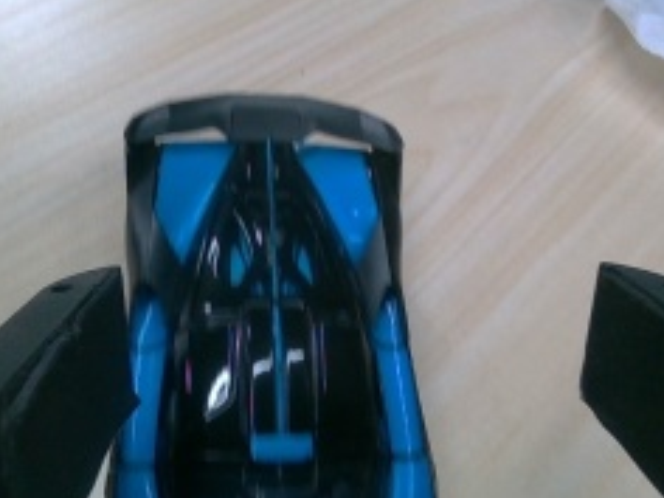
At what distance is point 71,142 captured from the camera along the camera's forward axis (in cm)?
17.8

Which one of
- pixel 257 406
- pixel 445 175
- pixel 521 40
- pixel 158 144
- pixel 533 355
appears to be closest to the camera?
pixel 257 406

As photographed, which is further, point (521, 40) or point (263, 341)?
point (521, 40)

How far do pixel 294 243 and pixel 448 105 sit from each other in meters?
0.10

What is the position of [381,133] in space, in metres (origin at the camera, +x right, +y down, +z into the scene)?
(0.013, -0.030, 0.162)

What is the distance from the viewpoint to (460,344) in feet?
0.55

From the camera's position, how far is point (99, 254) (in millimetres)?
160

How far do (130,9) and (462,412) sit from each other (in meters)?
0.17

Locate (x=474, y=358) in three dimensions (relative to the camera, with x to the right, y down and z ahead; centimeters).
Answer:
(3.8, 2.9, 16.4)

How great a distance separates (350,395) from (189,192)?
59 mm

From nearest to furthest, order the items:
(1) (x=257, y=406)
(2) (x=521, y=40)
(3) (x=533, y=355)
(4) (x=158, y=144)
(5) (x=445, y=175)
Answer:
(1) (x=257, y=406)
(4) (x=158, y=144)
(3) (x=533, y=355)
(5) (x=445, y=175)
(2) (x=521, y=40)

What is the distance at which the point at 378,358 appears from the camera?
129mm

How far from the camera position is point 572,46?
0.24m

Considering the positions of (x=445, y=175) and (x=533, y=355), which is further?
(x=445, y=175)

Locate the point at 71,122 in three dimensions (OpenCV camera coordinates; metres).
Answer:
(-0.079, -0.038, 0.181)

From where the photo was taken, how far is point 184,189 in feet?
0.46

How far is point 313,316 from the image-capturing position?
12.9 cm

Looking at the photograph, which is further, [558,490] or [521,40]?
[521,40]

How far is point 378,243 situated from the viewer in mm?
143

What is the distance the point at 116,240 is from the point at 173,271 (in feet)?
0.13

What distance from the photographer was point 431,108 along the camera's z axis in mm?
212

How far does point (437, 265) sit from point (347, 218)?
4.5 cm

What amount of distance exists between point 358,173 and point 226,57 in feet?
0.28
